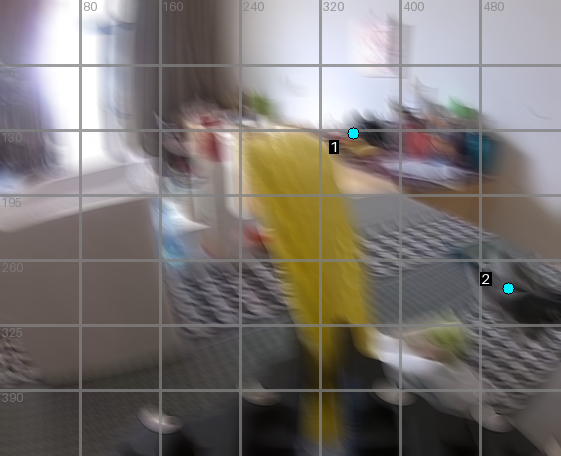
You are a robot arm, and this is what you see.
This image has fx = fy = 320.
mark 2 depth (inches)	6.8
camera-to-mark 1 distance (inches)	58.4
